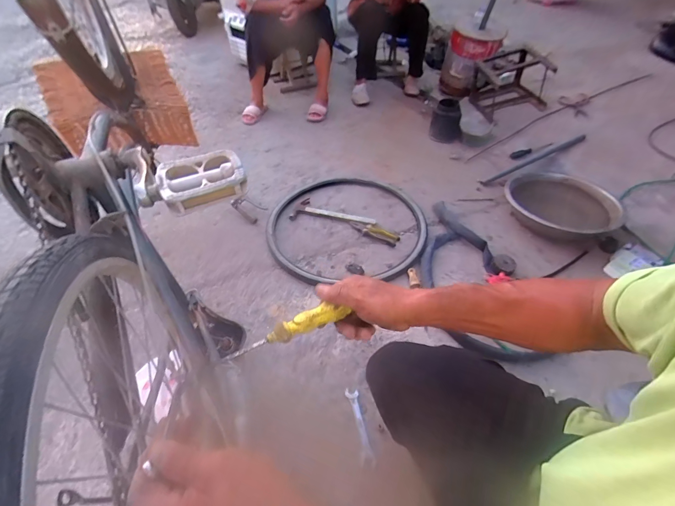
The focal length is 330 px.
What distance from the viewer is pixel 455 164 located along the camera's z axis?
156.6cm

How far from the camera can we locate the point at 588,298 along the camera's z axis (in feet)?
1.294

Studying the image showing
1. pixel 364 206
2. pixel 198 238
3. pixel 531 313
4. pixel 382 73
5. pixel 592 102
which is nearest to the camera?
pixel 531 313

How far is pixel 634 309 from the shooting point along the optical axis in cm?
31.9

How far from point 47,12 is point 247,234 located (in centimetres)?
78.1

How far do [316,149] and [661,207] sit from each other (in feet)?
5.030

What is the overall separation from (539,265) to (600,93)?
137.1 centimetres

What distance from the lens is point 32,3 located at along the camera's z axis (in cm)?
51.7

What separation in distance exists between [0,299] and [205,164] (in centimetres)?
22.7

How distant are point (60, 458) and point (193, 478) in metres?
0.738

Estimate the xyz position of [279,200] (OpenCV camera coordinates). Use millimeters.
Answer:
(-239, -217, 1340)

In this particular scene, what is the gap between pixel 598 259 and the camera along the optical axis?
3.732 ft

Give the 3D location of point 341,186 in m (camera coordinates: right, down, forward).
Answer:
(0.017, -0.283, 1.391)

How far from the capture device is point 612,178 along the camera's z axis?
135.9 centimetres

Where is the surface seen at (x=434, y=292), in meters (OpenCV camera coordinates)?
(0.123, 0.050, 0.414)

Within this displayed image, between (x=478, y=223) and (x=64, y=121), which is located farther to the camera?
(x=478, y=223)

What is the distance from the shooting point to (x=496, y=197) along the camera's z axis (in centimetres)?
137.6

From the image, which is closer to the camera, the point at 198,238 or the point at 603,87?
the point at 198,238

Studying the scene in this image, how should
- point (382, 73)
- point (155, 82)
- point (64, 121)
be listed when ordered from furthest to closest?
point (382, 73) > point (155, 82) > point (64, 121)

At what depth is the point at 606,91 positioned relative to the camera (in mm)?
1788

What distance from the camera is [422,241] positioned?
117.2 centimetres

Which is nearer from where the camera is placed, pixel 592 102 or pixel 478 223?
pixel 478 223

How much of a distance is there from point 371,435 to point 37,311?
27.51 inches
